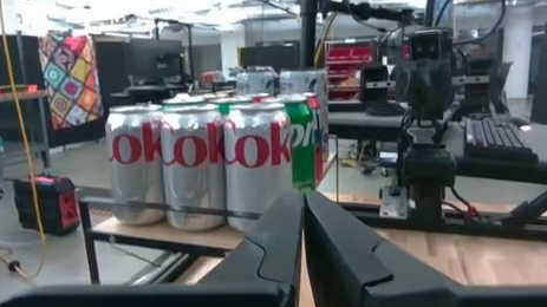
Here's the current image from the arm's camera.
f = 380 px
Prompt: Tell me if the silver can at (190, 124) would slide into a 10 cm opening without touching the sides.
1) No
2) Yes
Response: 2) Yes

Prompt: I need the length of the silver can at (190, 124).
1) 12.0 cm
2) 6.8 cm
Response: 1) 12.0 cm

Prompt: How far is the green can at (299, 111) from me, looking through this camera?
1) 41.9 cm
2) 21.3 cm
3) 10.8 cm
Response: 1) 41.9 cm

